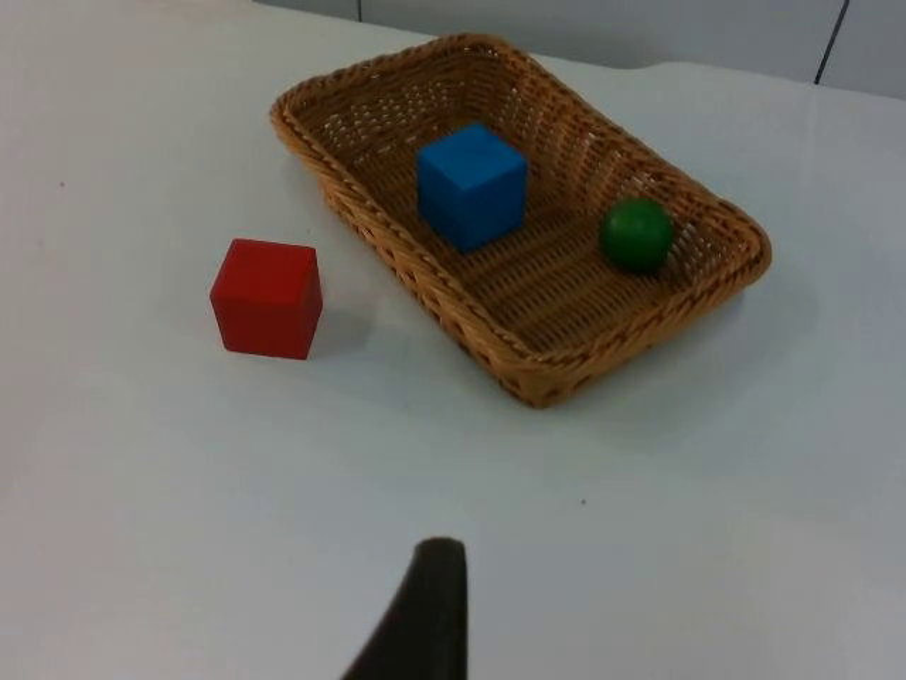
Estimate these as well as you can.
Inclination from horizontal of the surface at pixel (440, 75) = 80 deg
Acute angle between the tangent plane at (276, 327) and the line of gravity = 2 deg
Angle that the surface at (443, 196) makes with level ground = 90 deg
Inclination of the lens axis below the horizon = 49 deg
